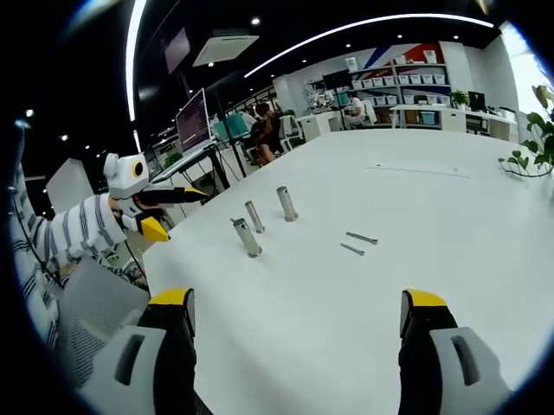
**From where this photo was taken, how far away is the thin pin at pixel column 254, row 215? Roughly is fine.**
329 millimetres

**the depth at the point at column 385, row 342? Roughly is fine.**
120 millimetres

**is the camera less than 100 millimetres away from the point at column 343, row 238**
no

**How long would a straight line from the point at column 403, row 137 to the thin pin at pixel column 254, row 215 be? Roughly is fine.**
710 millimetres

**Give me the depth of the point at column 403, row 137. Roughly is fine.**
629 millimetres

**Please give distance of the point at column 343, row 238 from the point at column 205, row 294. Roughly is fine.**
229 millimetres

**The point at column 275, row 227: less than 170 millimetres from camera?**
no

